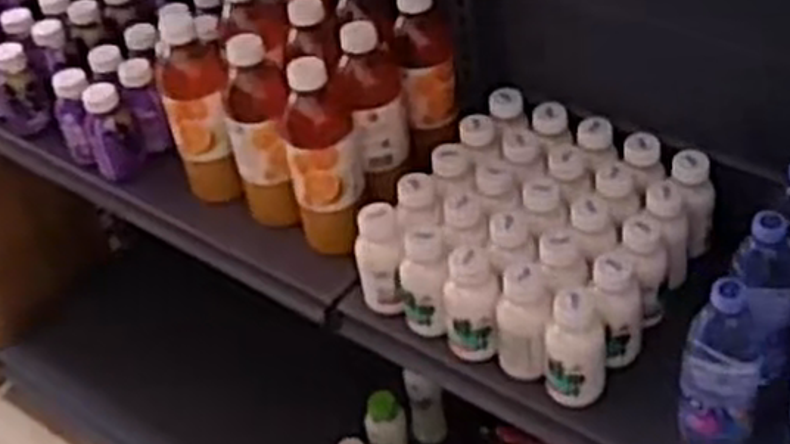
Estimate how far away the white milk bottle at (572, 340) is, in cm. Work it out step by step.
Endpoints: (575, 286), (575, 409)
Real size ≈ 12.0 cm
Size in the image = 409 − 286 = 123 px
Focal length ≈ 1070 px
Depth = focal length × real size / size in the image = 1070 × 12.0 / 123 = 104.4 cm
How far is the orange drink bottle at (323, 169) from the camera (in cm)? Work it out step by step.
Endpoints: (305, 55), (340, 257)
Real size ≈ 23.0 cm
Size in the image = √((340 − 305)² + (257 − 55)²) = 205 px
Depth = focal length × real size / size in the image = 1070 × 23.0 / 205 = 120.0 cm
